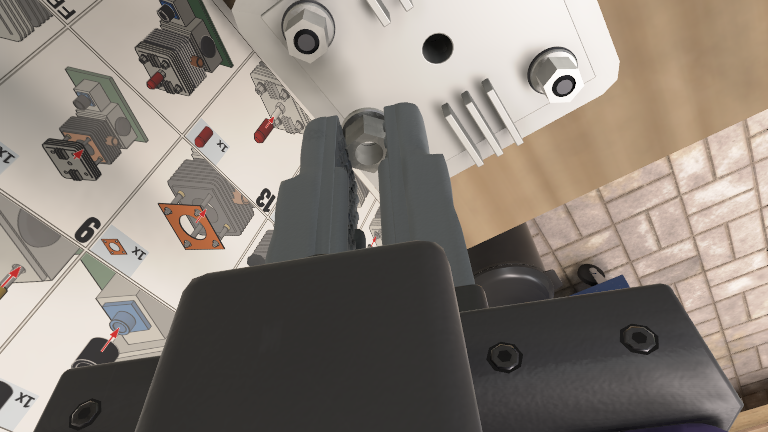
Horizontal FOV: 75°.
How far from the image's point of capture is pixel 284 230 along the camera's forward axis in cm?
11.2

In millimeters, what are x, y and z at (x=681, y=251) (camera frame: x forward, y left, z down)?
(1715, -1021, 122)

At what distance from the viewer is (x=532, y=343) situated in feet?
0.225

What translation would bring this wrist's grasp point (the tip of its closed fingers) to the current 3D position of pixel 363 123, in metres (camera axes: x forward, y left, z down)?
(-0.005, 0.002, -0.007)

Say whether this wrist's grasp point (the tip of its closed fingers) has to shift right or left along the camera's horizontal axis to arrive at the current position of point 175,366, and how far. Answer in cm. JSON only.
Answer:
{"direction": "left", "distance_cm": 1.6}

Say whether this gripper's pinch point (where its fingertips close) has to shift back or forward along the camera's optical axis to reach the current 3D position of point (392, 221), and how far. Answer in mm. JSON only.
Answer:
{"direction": "back", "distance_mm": 48}

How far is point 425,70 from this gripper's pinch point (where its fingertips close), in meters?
0.053

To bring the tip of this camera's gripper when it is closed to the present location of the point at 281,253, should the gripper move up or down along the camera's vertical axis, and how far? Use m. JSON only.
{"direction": "down", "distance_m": 0.029}

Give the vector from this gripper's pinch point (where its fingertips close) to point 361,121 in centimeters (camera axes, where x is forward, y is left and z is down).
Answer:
(-0.3, 0.2, -0.8)

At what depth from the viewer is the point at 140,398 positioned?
73 mm

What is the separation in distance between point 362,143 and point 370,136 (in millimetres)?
16

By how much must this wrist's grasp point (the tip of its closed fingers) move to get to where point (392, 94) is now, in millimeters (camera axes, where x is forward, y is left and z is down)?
(40, -8, -27)

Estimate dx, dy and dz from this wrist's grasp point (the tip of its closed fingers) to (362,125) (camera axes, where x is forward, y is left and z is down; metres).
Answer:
(-0.005, 0.002, -0.006)

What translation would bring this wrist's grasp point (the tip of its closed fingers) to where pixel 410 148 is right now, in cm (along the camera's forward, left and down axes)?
(-3.0, -1.1, 0.4)

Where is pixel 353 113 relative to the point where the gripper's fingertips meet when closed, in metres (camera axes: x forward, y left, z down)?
(-0.001, 0.005, -0.011)

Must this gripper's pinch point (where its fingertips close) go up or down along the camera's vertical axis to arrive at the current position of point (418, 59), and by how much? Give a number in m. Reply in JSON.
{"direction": "up", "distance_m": 0.038}

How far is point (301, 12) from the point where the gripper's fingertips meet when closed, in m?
0.055

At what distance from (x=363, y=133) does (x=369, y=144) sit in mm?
17

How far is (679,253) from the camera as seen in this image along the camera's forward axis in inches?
67.75

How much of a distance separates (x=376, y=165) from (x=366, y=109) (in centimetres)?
1.8
